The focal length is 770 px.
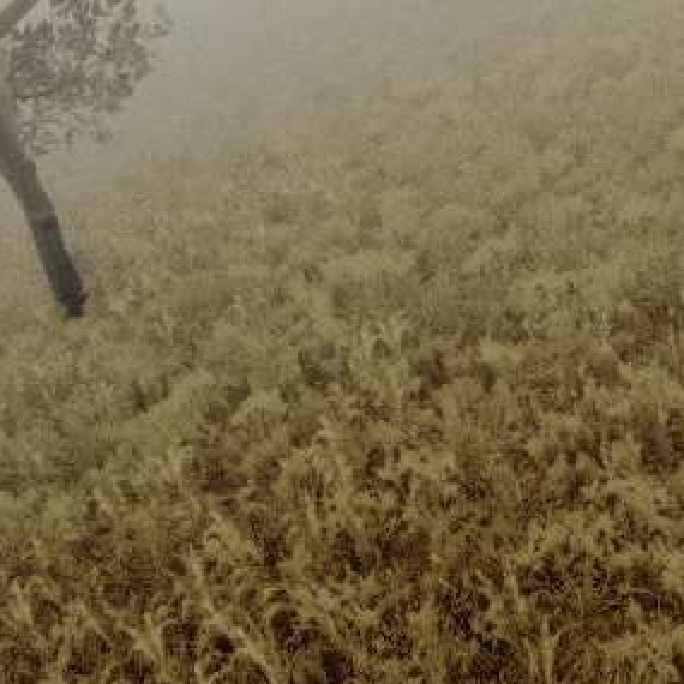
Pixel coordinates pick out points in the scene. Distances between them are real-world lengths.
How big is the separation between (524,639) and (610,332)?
336cm

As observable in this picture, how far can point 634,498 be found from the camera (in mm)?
4489

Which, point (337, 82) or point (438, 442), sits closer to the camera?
point (438, 442)

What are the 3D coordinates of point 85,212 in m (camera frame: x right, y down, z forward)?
(-5.10, -2.59, 14.65)

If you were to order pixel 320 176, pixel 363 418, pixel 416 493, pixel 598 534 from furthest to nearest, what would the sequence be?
1. pixel 320 176
2. pixel 363 418
3. pixel 416 493
4. pixel 598 534

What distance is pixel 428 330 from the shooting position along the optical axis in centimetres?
673

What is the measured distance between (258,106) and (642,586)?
1629 cm

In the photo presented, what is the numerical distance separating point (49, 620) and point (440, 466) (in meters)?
2.83

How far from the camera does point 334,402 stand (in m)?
6.41

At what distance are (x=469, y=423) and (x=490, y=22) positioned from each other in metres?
15.2

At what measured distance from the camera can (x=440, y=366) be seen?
7.02 metres

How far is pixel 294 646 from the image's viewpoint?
193 inches

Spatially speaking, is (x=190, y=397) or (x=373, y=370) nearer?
(x=373, y=370)

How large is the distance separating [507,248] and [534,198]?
144 centimetres

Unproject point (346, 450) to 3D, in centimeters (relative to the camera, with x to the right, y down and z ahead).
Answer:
(2, 77, 582)

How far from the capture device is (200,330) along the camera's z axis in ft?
28.7

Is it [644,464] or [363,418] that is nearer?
[644,464]

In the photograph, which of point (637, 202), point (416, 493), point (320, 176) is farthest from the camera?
point (320, 176)

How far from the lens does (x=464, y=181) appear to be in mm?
9916

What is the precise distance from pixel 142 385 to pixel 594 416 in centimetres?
437

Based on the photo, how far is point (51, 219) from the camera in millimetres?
9620

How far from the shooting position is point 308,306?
26.9 feet

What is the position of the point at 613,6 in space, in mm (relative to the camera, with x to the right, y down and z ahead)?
(6006, -7551, 16967)
